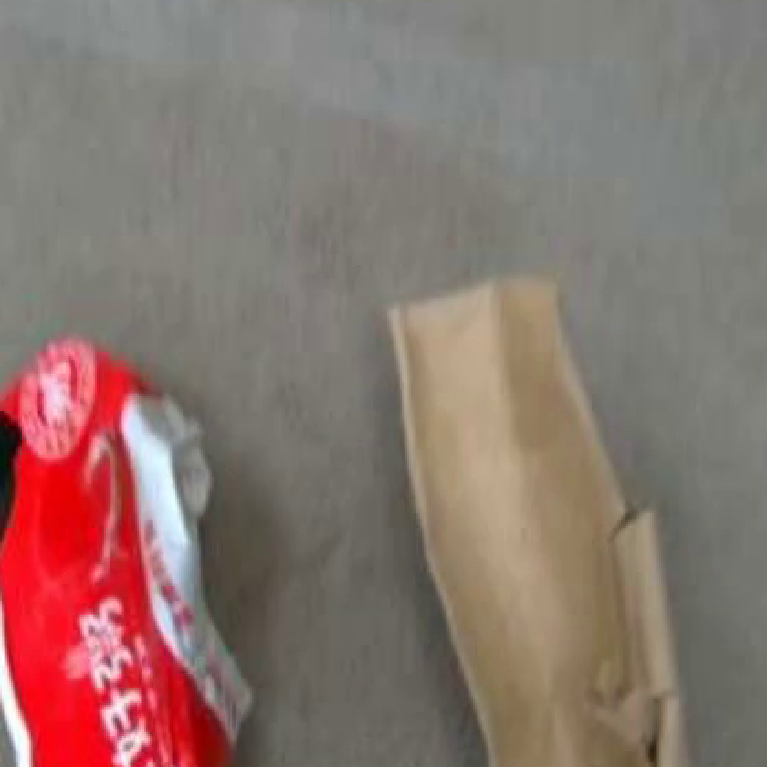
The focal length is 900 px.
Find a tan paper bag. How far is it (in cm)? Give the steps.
Pixel: (550, 629)
Edge pixels: (462, 678), (671, 632)
Span in the image = sqrt((671 - 462)^2 + (678 - 632)^2) = 214 px
Actual span ≈ 6.9 cm
Depth = focal length * actual span / span in the image = 900 * 6.9 / 214 = 29.0 cm
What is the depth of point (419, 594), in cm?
35.4
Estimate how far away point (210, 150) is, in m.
0.420
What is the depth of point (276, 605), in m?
0.352
